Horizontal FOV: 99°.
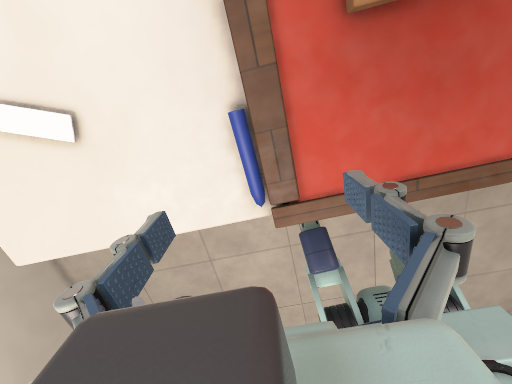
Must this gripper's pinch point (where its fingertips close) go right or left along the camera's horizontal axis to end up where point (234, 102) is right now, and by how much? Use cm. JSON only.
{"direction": "left", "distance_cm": 3.0}

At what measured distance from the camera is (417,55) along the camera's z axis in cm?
28.4

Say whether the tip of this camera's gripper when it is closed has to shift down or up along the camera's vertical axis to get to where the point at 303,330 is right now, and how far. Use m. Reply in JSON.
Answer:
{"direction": "down", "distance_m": 0.022}

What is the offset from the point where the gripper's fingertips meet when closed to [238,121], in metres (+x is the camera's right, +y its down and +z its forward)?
(-0.023, -0.109, 0.133)

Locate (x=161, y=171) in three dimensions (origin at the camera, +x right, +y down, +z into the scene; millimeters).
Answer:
(-154, -33, 358)

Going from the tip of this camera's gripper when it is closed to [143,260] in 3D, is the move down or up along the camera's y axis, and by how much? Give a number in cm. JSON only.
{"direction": "down", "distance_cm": 3.2}

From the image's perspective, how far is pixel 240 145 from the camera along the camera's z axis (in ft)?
1.05

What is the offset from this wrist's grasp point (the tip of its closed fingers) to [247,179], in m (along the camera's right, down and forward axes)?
(-0.012, -0.031, 0.174)

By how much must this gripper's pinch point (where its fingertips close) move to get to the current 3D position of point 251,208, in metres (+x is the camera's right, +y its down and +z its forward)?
(-0.006, 0.018, 0.212)

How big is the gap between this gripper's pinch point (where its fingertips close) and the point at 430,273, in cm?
11.6

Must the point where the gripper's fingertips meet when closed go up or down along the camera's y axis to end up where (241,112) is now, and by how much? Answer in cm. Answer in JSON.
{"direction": "up", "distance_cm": 12.0}

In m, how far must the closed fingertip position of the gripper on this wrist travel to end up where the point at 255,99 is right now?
0.18

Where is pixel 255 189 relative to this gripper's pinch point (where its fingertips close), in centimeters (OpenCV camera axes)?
(0.1, -1.5, 17.6)

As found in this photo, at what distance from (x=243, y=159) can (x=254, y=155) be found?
0.058 feet

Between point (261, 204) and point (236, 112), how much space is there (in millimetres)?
149

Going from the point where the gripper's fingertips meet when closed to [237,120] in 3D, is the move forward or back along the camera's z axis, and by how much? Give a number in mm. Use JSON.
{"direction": "forward", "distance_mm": 132}

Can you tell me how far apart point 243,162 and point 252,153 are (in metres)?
0.02

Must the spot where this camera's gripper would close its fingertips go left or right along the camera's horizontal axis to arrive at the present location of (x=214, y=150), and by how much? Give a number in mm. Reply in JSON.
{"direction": "left", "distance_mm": 64}

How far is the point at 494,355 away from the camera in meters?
0.30

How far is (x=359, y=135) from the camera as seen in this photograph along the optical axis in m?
0.32
